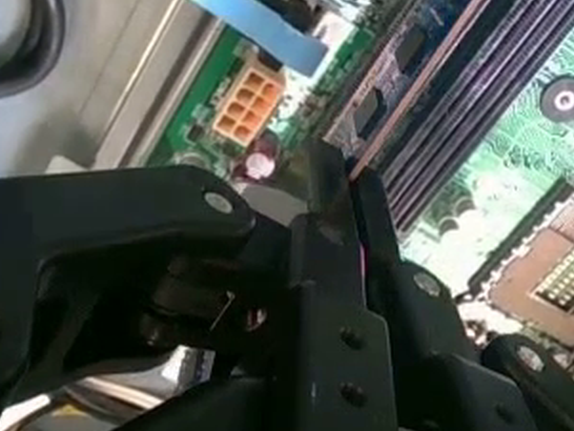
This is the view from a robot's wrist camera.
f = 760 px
**Question:** I want the one farther from the camera, point column 39, row 185 or point column 399, row 216. Use a full sentence.
**Answer:** Depth comparison of point column 39, row 185 and point column 399, row 216: the farther is point column 399, row 216.

**Question:** What is the distance between the camera and point column 210, row 386 (cm)? No need to be exact. Use a full sentence.
**Answer:** The camera's distance to point column 210, row 386 comes out to 9 centimetres.

**Question:** Distance of point column 279, row 277 from camera < 6 centimetres? Answer yes or no.
**Answer:** No.

**Question:** Estimate the distance from the camera to point column 304, row 115. Answer in cm. No need to be exact. Use a full sentence.
**Answer:** In camera coordinates, point column 304, row 115 has a depth of 18 centimetres.

**Question:** Work out how far point column 483, row 208 is from the camera's viewpoint. Answer in cm. No need to be exact. Use a full sentence.
**Answer:** Looking through the camera, point column 483, row 208 is about 20 centimetres away.

**Question:** How much is the distance from point column 399, row 216 to point column 304, row 115 (cm)? No need to be exact. Use a full sentence.
**Answer:** Point column 399, row 216 and point column 304, row 115 sit about 4 centimetres from each other.

